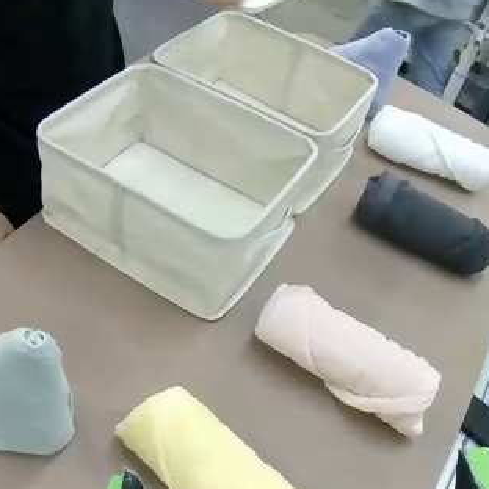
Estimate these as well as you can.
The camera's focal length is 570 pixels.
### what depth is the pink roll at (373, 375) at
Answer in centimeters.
59

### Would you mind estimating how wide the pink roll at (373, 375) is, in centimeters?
8

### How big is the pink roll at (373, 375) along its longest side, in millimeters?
206

